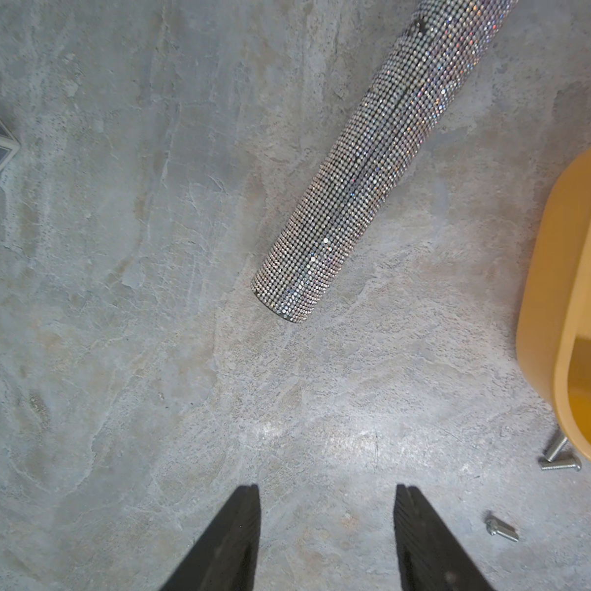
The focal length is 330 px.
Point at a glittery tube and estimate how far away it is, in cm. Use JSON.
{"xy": [435, 54], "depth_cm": 14.8}
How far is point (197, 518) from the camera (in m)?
0.246
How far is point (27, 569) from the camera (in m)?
0.266
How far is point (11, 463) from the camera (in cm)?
24.9
